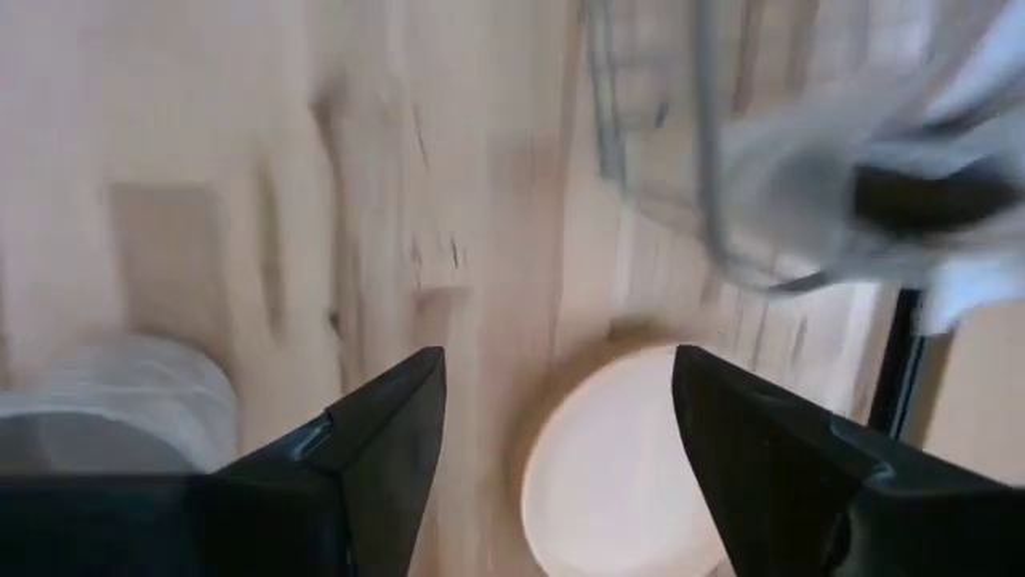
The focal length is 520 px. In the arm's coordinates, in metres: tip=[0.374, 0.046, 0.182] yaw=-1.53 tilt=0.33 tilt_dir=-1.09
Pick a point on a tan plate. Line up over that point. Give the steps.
Tan plate: pixel (625, 467)
Where the gripper would land: (431, 247)
Error right in the picture ~ 0.124 m
Error up in the picture ~ -0.152 m
Picture right, in the arm's axes = (cos(yaw), sin(yaw)) = (cos(-1.53), sin(-1.53)) = (0.041, -0.999)
Picture up, in the arm's axes = (-sin(yaw), cos(yaw)) = (0.999, 0.041)
Move = error right * picture right + error up * picture up = 0.124 * (0.041, -0.999) + (-0.152) * (0.999, 0.041) = (-0.147, -0.130) m
Target = tip + move = (0.374, 0.046) + (-0.147, -0.130) = (0.227, -0.084) m
Distance to move = sqrt((-0.147)**2 + (-0.130)**2) = 0.196 m
Lined up already (within 0.02 m)? 0.196 >= 0.02, so no
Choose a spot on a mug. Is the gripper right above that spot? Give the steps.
Mug: pixel (96, 403)
Where the gripper would land: (431, 247)
Error right in the picture ~ -0.130 m
Error up in the picture ~ -0.036 m
Picture right, in the arm's axes = (cos(yaw), sin(yaw)) = (cos(-1.53), sin(-1.53)) = (0.041, -0.999)
Picture up, in the arm's axes = (-sin(yaw), cos(yaw)) = (0.999, 0.041)
Move = error right * picture right + error up * picture up = -0.130 * (0.041, -0.999) + (-0.036) * (0.999, 0.041) = (-0.041, 0.128) m
Target = tip + move = (0.374, 0.046) + (-0.041, 0.128) = (0.333, 0.174) m
Distance to move = sqrt((-0.041)**2 + 0.128**2) = 0.134 m
Lined up (within 0.02 m)? 0.134 >= 0.02, so no
